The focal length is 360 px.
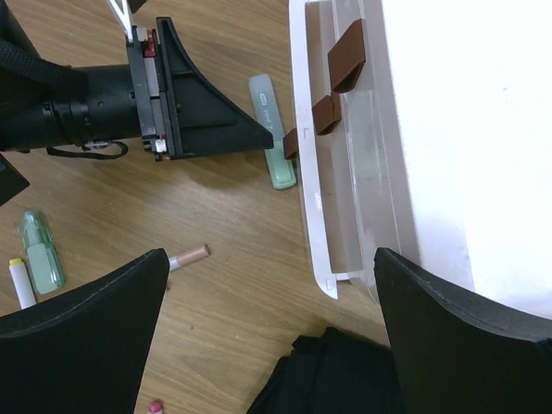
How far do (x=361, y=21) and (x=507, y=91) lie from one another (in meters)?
0.063

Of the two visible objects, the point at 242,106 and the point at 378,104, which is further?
the point at 242,106

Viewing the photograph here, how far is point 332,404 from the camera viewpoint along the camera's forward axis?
0.290 meters

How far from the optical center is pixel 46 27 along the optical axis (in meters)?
0.400

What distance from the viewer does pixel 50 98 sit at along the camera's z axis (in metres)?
0.256

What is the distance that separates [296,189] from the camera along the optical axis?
37.3cm

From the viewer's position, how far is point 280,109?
382 mm

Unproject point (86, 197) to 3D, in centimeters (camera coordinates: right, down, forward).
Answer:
(-19.7, -1.0, 38.0)

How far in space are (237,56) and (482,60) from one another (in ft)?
1.001

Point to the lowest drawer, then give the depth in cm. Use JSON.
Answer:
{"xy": [305, 170], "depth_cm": 29.8}

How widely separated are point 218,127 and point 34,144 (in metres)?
0.136

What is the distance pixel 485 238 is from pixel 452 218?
0.048ft

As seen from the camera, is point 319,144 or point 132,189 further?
point 132,189

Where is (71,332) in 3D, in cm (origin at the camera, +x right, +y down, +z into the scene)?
(-4.7, 2.9, 8.4)

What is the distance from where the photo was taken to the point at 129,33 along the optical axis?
0.257 m

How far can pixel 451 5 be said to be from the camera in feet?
0.424

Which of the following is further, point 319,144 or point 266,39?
point 266,39

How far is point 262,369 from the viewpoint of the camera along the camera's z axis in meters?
0.358
